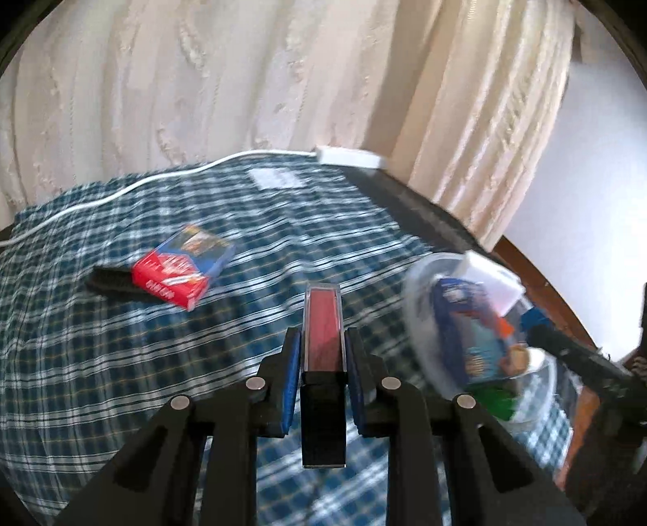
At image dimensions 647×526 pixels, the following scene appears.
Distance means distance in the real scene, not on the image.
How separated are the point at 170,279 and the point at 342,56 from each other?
0.470 metres

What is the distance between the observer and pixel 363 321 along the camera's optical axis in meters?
0.220

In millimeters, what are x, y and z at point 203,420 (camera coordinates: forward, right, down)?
(60, -38, 49)

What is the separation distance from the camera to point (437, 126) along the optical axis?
0.524 metres

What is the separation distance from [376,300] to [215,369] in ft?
0.528

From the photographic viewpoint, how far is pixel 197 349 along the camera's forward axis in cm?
16.4

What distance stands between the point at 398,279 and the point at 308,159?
0.345 meters

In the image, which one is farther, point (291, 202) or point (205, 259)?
point (291, 202)

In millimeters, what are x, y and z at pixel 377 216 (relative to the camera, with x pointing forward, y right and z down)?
(376, 83, -72)

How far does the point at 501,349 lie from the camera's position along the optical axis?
0.161 metres

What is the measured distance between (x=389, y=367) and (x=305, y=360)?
113mm

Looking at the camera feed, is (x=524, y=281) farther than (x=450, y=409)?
Yes

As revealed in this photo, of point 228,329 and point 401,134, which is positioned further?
point 401,134

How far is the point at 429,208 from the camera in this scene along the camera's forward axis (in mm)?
459

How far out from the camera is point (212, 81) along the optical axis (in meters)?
0.288

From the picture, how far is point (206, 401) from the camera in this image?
0.068m

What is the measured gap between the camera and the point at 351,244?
12.03 inches

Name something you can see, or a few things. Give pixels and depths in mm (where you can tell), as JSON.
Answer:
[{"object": "clear round tub", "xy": [422, 308]}, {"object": "red-and-blue card box", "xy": [184, 268], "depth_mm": 177}, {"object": "black comb", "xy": [110, 281], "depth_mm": 166}, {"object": "slim lipstick-like case", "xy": [323, 324], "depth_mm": 122}, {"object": "plaid cloth", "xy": [100, 365]}]
